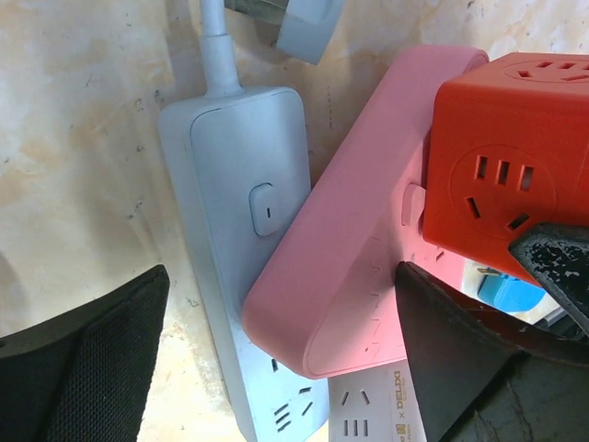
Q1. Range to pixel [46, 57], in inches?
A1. 4.6 inches

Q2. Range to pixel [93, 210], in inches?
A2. 5.5 inches

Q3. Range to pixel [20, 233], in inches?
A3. 5.2 inches

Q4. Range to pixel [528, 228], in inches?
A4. 4.5 inches

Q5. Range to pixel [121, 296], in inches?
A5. 4.2 inches

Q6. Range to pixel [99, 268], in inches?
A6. 5.8 inches

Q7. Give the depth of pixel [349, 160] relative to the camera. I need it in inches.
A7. 5.6 inches

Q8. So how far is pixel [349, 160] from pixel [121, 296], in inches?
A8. 3.4 inches

